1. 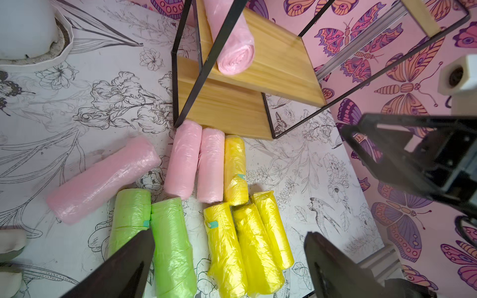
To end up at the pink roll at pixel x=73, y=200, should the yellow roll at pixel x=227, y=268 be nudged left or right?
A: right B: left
B

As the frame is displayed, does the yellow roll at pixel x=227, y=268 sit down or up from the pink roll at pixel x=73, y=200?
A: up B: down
B

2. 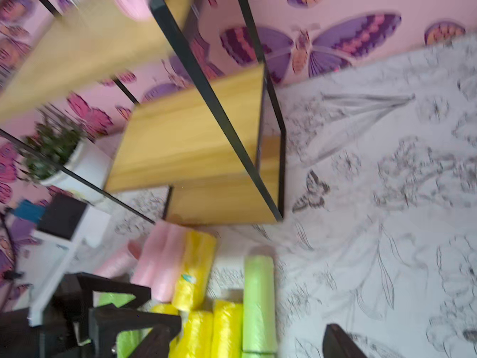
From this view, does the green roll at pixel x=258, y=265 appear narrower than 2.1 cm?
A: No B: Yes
A

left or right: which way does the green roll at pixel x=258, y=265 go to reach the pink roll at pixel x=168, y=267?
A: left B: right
A

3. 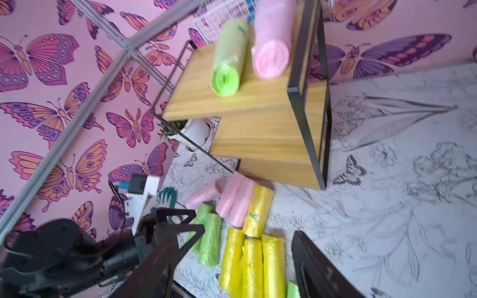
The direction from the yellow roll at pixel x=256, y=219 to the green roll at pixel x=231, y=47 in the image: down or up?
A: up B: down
A

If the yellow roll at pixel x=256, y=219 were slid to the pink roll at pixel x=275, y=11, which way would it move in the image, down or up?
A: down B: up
B

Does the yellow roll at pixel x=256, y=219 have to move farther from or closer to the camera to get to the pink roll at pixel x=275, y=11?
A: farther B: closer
B

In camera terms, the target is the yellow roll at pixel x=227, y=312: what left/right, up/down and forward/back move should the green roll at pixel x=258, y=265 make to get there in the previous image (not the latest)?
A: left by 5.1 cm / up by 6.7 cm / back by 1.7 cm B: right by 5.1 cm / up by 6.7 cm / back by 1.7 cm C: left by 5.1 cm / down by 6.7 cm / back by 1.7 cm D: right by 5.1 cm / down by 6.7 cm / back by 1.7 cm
C

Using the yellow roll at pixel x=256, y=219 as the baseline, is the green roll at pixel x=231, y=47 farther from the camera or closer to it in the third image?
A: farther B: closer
B

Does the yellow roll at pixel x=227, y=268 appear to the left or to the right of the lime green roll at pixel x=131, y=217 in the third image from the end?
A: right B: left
A

